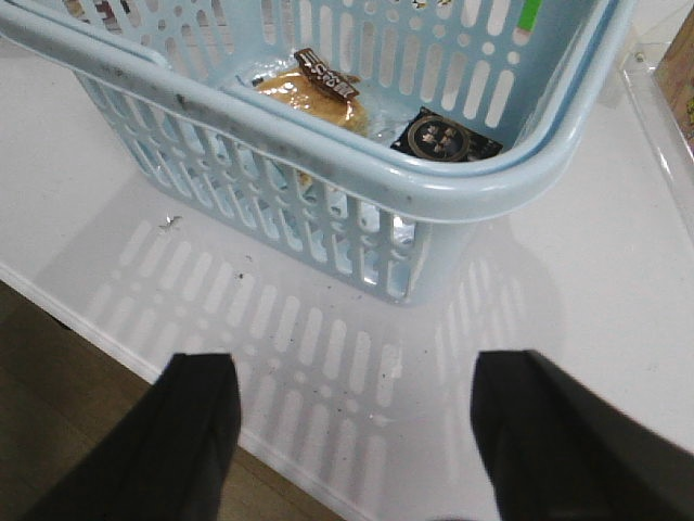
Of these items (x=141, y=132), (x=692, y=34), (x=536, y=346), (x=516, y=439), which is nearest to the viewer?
(x=516, y=439)

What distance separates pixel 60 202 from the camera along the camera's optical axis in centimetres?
42.8

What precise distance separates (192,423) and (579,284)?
0.359 m

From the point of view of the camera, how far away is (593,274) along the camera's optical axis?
393mm

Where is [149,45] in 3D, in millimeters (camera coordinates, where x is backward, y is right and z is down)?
(-389, -141, -146)

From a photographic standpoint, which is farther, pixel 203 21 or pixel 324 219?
pixel 203 21

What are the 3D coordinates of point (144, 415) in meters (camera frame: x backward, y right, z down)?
(-0.091, -0.034, 0.028)

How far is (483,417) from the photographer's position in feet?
0.346

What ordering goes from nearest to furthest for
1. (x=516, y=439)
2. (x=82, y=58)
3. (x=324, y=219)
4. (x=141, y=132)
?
(x=516, y=439), (x=82, y=58), (x=324, y=219), (x=141, y=132)

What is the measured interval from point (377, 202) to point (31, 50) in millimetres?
198

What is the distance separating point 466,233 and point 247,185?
13.6 cm

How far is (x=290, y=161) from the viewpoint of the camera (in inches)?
9.09

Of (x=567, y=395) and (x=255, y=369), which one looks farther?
(x=255, y=369)

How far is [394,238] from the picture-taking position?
0.284 metres

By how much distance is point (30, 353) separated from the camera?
1248 millimetres

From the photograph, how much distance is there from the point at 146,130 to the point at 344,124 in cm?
14.2

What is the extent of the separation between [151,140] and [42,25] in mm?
96

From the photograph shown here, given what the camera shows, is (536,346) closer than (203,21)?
Yes

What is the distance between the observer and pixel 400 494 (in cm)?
32.2

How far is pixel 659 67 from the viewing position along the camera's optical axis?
1.551 feet

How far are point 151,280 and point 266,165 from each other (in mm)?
158

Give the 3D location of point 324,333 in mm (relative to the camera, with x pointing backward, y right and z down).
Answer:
(-371, -13, 60)

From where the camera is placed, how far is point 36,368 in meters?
1.231
